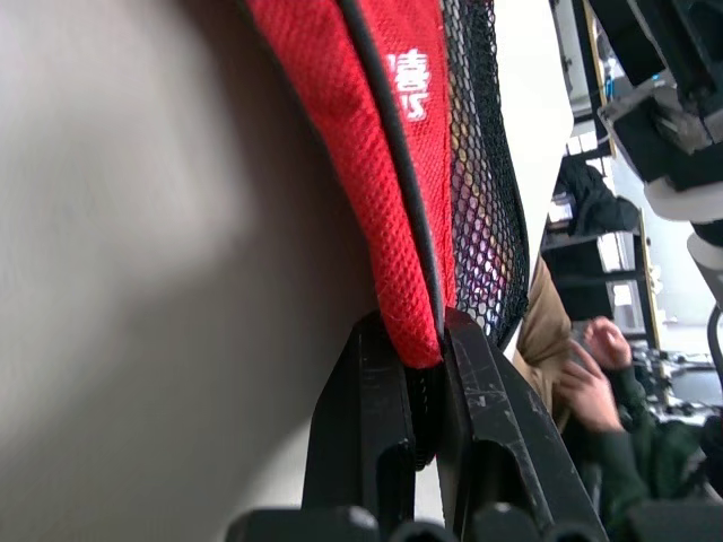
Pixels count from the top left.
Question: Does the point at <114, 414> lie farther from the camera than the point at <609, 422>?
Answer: No.

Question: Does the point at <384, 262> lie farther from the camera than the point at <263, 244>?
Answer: No.

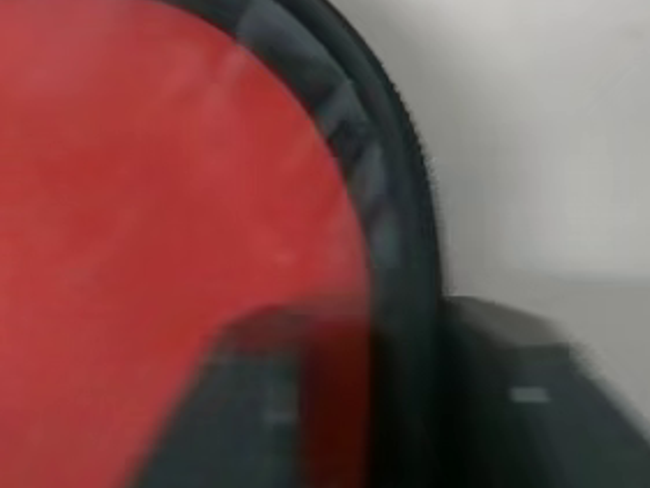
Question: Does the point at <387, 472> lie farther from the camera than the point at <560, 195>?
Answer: No.

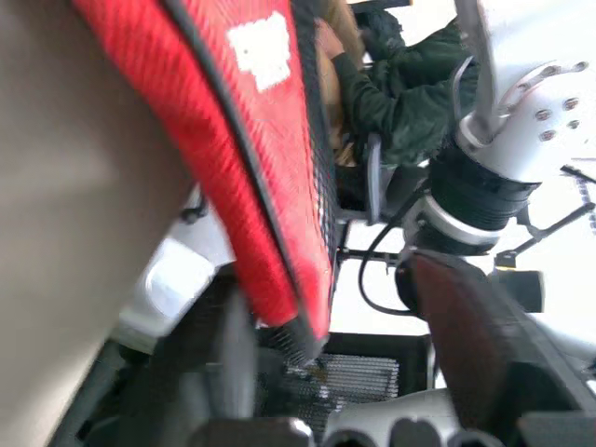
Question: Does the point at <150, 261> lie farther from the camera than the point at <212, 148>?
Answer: Yes.

